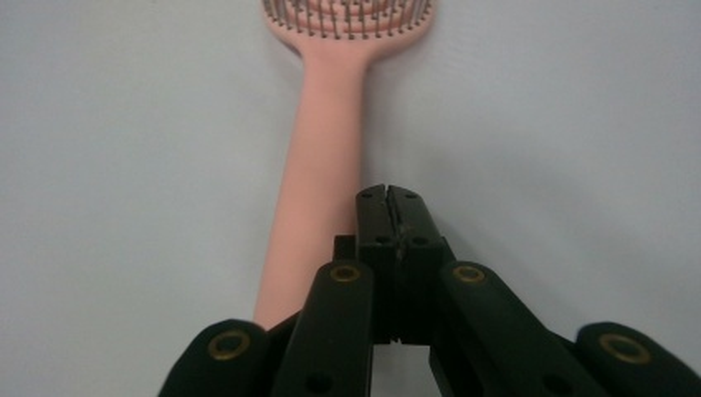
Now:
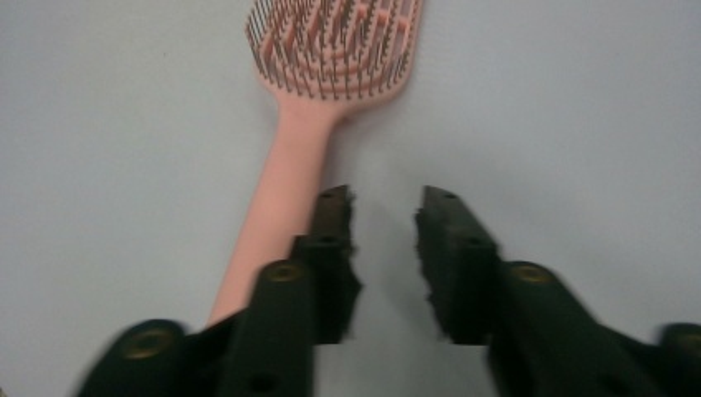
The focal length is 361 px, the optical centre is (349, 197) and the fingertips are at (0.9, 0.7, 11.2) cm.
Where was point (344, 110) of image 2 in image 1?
[376, 48]
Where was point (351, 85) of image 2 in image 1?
[377, 23]
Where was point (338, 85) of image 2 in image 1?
[363, 24]
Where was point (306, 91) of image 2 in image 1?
[331, 34]
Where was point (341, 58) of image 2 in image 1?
out of view
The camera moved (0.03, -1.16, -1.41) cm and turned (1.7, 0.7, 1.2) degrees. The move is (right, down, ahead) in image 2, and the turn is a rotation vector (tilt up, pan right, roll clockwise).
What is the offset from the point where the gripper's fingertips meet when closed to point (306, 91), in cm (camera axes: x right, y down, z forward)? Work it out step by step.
Same point in image 1: (331, 34)
Lens distortion: small
Without the rotation = (331, 34) rotated by (-1.7, -0.7, -1.2) degrees = (324, 47)
Disparity in y = 47 − 91 = -44 px
Pixels from centre = 47 − 197 = -150 px
Depth = (focal length × move down − pixels from centre × move ahead) ÷ disparity = (361 × (-1.16) − (-150) × (-1.41)) ÷ (-44) = (-418.76 − 211.5) ÷ (-44) = -630.26 ÷ (-44) = 14.3 cm
Right of the camera = (x − centre x) × depth ÷ focal length = (306 − 349) × 14.3 ÷ 361 = -1.7 cm
Down from the camera = (y − centre y) × depth ÷ focal length = (91 − 197) × 14.3 ÷ 361 = -4.2 cm
From the fingertips = (right, down, depth) − fingertips = (-1.7, -4.2, 14.3) − (0.9, 0.7, 11.2) = (-2.6, -4.9, 3.1) cm
Would the fingertips close on that exact spot? no
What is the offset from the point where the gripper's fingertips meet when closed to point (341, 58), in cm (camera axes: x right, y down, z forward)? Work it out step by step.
Same point in image 1: out of view, so can't triangulate
Depth ≈ 15.3 cm
Right of the camera = (x − centre x) × depth ÷ focal length = (341 − 349) × 15.3 ÷ 361 = -0.3 cm
Down from the camera = (y − centre y) × depth ÷ focal length = (58 − 197) × 15.3 ÷ 361 = -5.9 cm
From the fingertips = (right, down, depth) − fingertips = (-0.3, -5.9, 15.3) − (0.9, 0.7, 11.2) = (-1.2, -6.6, 4.1) cm
Would the fingertips close on that exact spot? no
